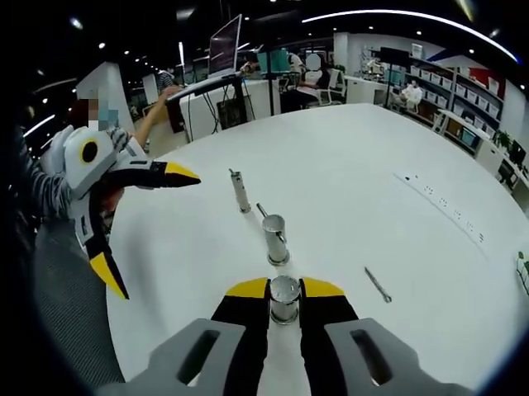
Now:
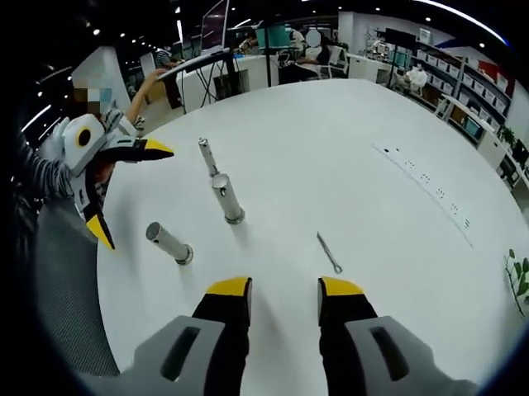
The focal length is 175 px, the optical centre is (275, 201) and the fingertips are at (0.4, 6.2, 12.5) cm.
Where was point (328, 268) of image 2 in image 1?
[377, 299]
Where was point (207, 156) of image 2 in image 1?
[238, 189]
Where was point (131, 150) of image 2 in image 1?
[148, 174]
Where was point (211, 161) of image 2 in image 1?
[243, 195]
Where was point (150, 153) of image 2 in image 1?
[171, 179]
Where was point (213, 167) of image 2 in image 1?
[247, 202]
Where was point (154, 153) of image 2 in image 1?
[176, 179]
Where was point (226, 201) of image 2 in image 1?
[277, 244]
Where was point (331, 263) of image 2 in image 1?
[381, 293]
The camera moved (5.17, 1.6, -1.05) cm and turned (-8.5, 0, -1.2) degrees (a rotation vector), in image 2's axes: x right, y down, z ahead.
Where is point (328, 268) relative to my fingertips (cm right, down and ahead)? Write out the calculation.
Match in image 1: (377, 299)
Lens distortion: too large to triangulate
Estimated depth ≈ 16.7 cm
Right of the camera ≈ 5.6 cm
Down from the camera ≈ 7.0 cm
Offset = (right, down, depth) - fingertips = (5.6, 7.0, 16.7) - (0.4, 6.2, 12.5) = (5.2, 0.8, 4.2) cm
Would closing now pinch that exact spot? no
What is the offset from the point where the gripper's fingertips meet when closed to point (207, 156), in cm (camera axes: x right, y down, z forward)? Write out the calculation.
Match in image 1: (238, 189)
Lens distortion: too large to triangulate
Estimated depth ≈ 22.9 cm
Right of the camera ≈ -9.7 cm
Down from the camera ≈ -6.4 cm
Offset = (right, down, depth) - fingertips = (-9.7, -6.4, 22.9) - (0.4, 6.2, 12.5) = (-10.1, -12.6, 10.4) cm
Would closing now pinch that exact spot? no
